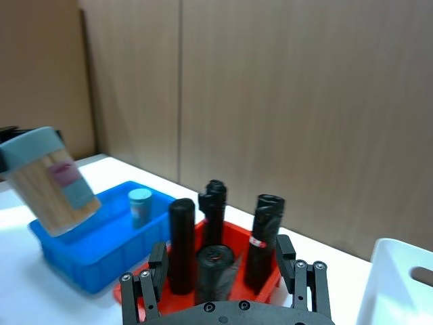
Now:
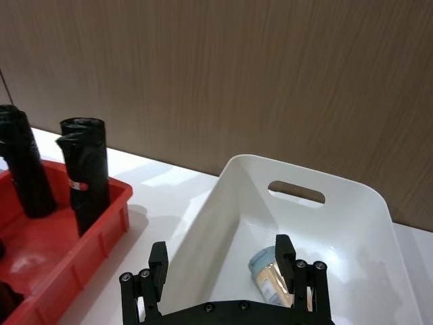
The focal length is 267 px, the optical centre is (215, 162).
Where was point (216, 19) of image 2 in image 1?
[365, 130]
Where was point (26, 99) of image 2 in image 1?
[190, 168]
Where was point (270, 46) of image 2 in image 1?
[413, 153]
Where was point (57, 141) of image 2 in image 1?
[255, 210]
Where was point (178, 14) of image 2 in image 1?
[333, 124]
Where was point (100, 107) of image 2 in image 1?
[248, 182]
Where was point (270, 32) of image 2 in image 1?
[414, 143]
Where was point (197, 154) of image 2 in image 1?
[328, 230]
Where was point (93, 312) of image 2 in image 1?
out of view
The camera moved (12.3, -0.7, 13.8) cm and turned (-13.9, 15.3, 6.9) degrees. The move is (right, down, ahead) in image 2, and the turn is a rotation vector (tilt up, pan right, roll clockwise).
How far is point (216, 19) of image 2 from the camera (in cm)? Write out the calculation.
Same point in image 1: (365, 130)
Lens distortion: small
With the camera's turn undone = (365, 130) rotated by (13.9, -15.3, -6.9) degrees = (280, 54)
Disparity in x = 280 − 216 = 64 px
Pixels from centre = 280 − 215 = 65 px
Depth = (focal length × move right − pixels from centre × move ahead) / disparity = (267 × 12.3 − 65 × 13.8) / 64 = (3284.1 − 897) / 64 = 2387.1 / 64 = 37.3 cm
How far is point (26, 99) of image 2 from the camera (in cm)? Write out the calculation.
Same point in image 1: (190, 168)
Lens distortion: small
With the camera's turn undone = (190, 168) rotated by (13.9, -15.3, -6.9) degrees = (110, 108)
Disparity in x = 110 − 26 = 84 px
Pixels from centre = 110 − 215 = -105 px
Depth = (focal length × move right − pixels from centre × move ahead) / disparity = (267 × 12.3 − (-105) × 13.8) / 84 = (3284.1 − (-1449)) / 84 = 4733.1 / 84 = 56.3 cm
